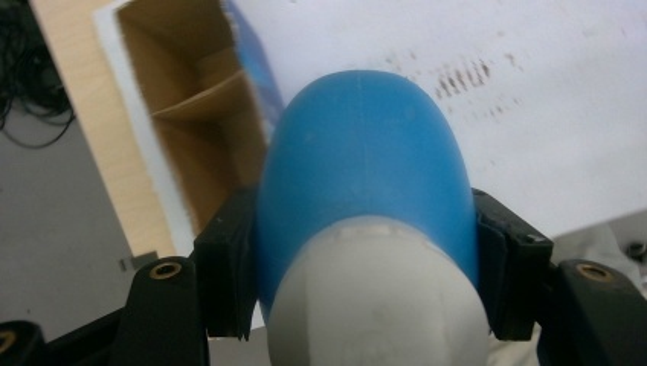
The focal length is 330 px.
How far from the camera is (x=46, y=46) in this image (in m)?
1.115

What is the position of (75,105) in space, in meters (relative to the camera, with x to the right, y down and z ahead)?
(-0.376, -0.117, 0.497)

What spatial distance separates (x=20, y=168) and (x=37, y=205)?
0.148 m

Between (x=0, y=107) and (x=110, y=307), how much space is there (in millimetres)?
835

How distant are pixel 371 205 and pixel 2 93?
1.657 meters

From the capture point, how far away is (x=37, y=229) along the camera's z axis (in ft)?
4.073

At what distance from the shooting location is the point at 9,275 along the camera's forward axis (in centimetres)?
126.8

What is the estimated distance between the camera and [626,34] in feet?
1.336

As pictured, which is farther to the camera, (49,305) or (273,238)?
(49,305)

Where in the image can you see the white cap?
[377,304]

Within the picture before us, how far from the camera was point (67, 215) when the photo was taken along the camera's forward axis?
1.223m

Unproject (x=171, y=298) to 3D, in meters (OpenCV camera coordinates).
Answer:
(-0.029, 0.022, 0.062)

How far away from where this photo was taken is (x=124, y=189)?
0.501 m

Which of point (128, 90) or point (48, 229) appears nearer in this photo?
point (128, 90)

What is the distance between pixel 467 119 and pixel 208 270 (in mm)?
430

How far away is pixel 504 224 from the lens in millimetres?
81

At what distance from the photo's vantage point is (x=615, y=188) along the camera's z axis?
0.426 meters

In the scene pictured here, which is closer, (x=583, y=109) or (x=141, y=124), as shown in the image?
(x=583, y=109)
